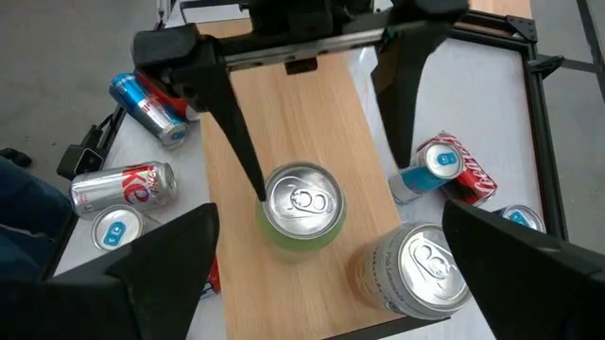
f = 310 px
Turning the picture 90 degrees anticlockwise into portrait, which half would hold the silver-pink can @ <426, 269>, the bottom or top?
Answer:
Top.
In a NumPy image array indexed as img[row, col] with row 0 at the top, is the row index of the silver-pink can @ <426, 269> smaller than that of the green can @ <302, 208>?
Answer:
No.
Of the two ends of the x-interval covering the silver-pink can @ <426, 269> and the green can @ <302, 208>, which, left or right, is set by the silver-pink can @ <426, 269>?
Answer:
Right.
